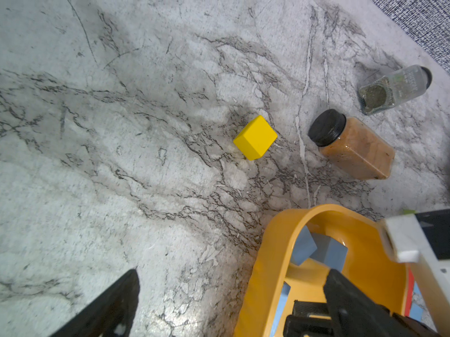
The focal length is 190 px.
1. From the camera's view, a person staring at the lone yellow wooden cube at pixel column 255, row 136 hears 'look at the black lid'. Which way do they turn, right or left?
right
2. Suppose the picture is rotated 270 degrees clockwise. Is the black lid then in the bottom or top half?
top
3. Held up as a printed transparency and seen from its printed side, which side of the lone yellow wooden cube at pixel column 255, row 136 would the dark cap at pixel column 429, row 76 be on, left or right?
right
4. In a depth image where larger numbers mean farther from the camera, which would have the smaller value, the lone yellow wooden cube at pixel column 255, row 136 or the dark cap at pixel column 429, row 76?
the lone yellow wooden cube
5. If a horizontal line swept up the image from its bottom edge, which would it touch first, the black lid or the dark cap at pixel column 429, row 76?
the black lid
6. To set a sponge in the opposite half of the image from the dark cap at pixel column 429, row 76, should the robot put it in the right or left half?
left
